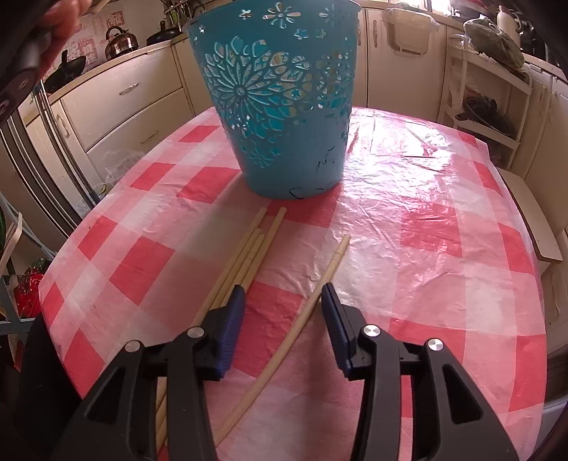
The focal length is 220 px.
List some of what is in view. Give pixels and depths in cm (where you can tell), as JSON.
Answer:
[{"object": "red-and-white checked tablecloth", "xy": [426, 231], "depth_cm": 14.5}, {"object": "white rack", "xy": [489, 133]}, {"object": "single chopstick", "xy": [312, 305], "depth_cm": 12.4}]

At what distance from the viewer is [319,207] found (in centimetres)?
17.6

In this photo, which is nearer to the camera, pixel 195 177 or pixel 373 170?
pixel 373 170

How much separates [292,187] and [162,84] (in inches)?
53.71

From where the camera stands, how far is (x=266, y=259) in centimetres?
15.0

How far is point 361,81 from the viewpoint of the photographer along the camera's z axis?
787 millimetres

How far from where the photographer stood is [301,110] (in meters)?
0.119

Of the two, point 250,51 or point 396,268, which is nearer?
point 250,51

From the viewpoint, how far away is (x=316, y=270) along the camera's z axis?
13.9 cm

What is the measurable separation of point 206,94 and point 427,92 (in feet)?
4.098

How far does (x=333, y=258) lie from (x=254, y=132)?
101 millimetres

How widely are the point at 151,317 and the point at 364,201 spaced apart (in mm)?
189

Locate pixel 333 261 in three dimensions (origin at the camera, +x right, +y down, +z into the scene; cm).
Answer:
(3.3, 1.6, 14.1)

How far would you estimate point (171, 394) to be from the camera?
0.046m

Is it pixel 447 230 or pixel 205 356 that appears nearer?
pixel 205 356

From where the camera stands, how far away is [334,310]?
0.095m

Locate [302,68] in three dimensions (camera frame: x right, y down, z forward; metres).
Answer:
(0.010, -0.095, 0.095)

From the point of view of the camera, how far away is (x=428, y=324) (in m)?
0.101
